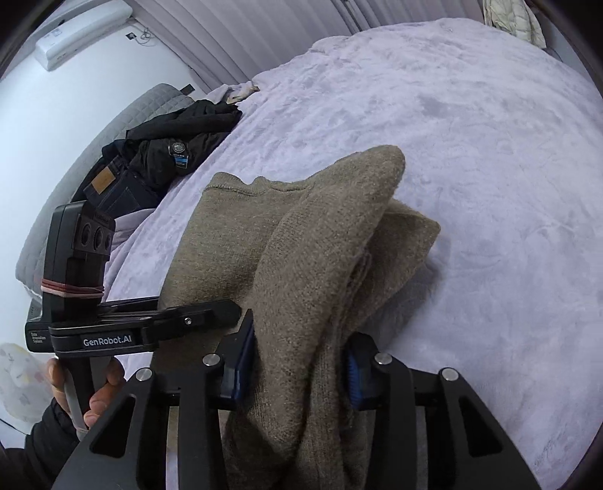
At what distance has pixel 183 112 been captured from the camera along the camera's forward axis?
1.977ft

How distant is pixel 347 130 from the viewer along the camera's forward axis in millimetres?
289

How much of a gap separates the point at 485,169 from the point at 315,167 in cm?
20.8

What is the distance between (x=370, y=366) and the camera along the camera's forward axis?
7.5 centimetres

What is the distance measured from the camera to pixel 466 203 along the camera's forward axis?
149 mm

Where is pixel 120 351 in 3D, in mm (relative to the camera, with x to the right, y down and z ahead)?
(-97, 52, 93)

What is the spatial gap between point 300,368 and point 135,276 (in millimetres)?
549

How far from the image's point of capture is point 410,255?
0.113m

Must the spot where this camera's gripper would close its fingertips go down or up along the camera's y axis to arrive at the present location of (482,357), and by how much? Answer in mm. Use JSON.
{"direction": "down", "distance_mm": 24}

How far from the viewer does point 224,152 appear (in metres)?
0.556

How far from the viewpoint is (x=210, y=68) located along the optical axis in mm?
1468

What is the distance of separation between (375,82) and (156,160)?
0.608 metres

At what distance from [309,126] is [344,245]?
349mm

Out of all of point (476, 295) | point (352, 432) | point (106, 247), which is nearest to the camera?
point (352, 432)

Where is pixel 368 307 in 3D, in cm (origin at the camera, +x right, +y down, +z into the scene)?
(3.3, 2.3, 10.1)

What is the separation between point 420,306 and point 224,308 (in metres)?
0.135

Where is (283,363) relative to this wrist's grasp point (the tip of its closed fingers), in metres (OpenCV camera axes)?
(-0.005, 0.003, -0.050)

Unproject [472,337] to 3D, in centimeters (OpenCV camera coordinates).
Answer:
(10.9, 5.0, 10.6)

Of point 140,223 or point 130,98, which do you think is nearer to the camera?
point 140,223

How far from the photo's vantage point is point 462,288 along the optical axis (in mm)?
126

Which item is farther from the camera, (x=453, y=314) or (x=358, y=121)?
(x=358, y=121)

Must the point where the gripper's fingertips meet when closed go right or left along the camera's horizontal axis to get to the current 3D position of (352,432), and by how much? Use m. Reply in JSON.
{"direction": "right", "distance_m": 0.026}

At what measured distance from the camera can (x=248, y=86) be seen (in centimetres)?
102.3

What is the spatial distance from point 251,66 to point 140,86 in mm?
942

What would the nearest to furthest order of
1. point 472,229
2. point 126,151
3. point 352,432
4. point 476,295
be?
point 352,432 < point 476,295 < point 472,229 < point 126,151

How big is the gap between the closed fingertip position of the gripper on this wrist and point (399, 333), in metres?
0.070

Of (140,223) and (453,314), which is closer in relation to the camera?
(453,314)
